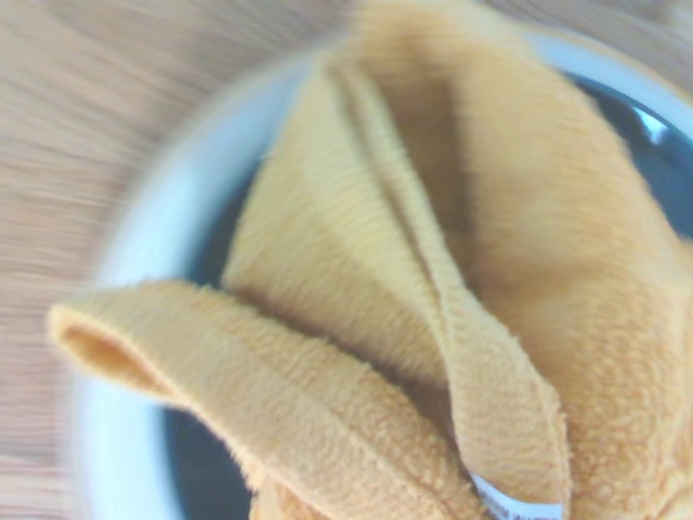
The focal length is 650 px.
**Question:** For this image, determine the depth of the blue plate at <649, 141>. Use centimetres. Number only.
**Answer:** 22.3

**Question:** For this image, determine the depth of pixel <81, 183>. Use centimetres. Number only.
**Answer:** 21.0

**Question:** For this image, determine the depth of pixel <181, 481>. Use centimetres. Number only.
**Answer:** 20.0

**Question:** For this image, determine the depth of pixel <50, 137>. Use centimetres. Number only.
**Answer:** 20.8

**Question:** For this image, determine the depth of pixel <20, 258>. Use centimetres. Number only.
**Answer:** 20.7

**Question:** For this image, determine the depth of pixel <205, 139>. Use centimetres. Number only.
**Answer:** 20.6

